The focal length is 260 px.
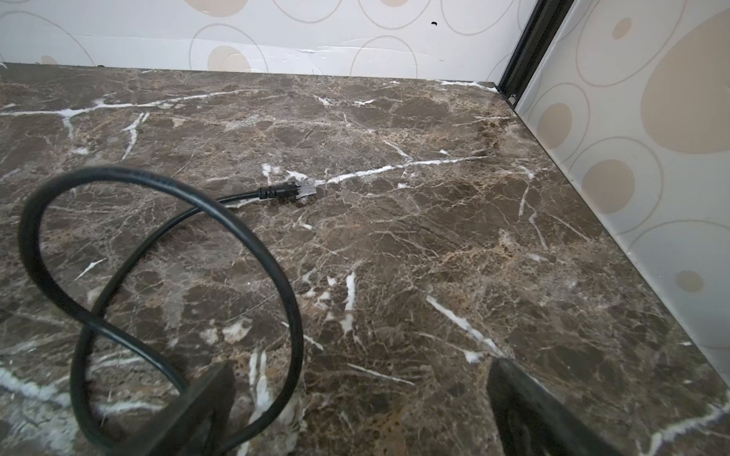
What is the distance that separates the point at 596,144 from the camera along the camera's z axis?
1.016ft

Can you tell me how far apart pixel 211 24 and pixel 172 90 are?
0.105 metres

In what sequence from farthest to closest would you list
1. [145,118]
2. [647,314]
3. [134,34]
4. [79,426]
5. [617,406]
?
[134,34]
[145,118]
[647,314]
[617,406]
[79,426]

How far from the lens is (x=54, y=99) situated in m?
0.268

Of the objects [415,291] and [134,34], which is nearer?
[415,291]

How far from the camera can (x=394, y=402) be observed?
0.146 meters

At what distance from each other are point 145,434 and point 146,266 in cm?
15.0

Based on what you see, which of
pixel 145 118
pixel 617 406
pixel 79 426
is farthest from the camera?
pixel 145 118

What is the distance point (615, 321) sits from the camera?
185mm

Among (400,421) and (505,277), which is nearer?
(400,421)

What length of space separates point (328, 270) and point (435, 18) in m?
0.359

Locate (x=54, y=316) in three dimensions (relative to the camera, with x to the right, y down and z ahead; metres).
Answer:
(-0.183, 0.049, 0.154)

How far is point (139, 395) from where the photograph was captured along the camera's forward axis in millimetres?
136

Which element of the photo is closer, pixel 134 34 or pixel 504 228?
pixel 504 228

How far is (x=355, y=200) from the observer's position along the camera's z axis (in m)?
0.228

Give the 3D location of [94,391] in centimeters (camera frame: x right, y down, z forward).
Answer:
(-13.9, 7.9, 13.5)

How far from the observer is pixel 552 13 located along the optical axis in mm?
337

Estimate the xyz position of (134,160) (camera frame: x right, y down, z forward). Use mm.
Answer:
(-204, -56, 230)

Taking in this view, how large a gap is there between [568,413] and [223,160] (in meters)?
0.272

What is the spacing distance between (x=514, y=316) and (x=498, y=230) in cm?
7.0

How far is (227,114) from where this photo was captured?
0.282m

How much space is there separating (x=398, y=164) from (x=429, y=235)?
82 millimetres

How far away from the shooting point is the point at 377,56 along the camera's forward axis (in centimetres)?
37.9
